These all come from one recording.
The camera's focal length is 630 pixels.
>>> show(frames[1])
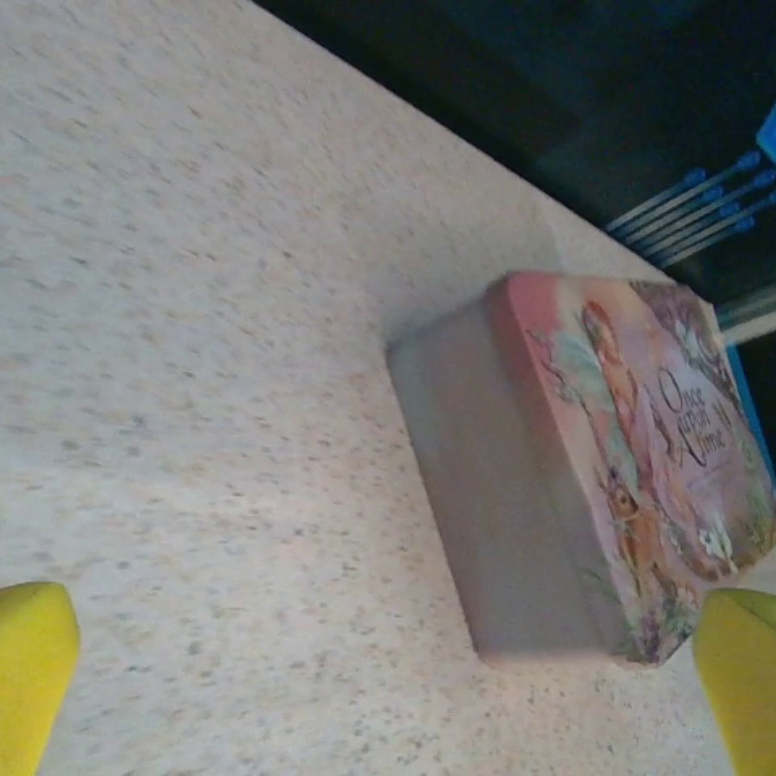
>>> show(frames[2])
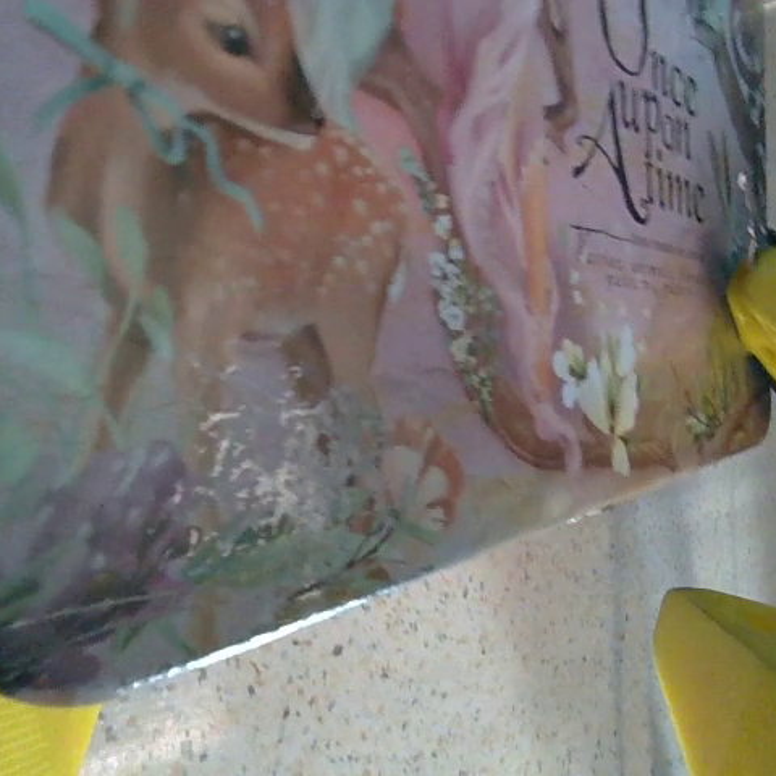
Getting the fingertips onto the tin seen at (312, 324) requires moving 0.3 inches to the left, 1.8 inches up and 0.2 inches forward.
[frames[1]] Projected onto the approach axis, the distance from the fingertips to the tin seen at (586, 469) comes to 6.1 inches.
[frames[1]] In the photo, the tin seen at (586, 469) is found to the right of the gripper.
